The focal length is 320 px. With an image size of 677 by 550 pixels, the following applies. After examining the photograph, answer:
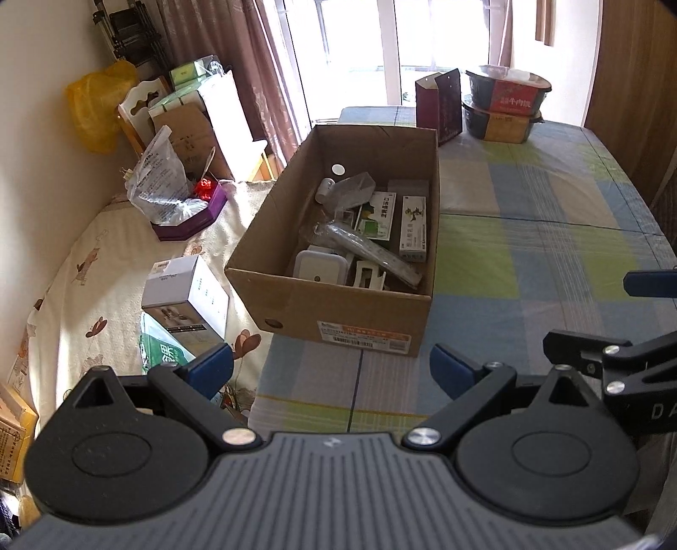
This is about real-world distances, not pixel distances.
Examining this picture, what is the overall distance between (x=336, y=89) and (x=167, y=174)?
1.465m

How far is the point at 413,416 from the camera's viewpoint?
0.319m

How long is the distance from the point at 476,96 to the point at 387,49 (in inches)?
48.82

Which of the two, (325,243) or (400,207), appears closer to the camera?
(325,243)

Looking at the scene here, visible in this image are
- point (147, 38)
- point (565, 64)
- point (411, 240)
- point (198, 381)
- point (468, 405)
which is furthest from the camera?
point (147, 38)

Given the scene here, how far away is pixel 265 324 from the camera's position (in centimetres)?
39.1

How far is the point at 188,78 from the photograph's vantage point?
3.651 feet

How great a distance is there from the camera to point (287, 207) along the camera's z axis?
0.450 meters

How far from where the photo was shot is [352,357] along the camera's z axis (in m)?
0.376

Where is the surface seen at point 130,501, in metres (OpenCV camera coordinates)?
(-0.035, 0.040, 0.035)

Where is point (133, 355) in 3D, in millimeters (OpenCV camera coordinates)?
(-556, 237, 734)

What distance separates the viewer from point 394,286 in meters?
0.424

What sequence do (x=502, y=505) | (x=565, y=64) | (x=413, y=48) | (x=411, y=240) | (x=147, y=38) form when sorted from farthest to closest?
1. (x=413, y=48)
2. (x=147, y=38)
3. (x=565, y=64)
4. (x=411, y=240)
5. (x=502, y=505)

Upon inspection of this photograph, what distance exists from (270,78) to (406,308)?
1.580 meters

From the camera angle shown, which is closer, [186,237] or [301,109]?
[186,237]

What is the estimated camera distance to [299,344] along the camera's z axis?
39.5 cm

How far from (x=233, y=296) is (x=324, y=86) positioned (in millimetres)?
1756

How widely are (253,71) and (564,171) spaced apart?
1.463 metres

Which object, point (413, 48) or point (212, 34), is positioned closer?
point (212, 34)

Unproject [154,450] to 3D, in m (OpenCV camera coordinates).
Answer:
(-0.036, 0.037, 0.050)

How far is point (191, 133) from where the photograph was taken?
3.383ft

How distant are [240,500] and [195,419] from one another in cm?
3.0

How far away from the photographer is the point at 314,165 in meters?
0.529
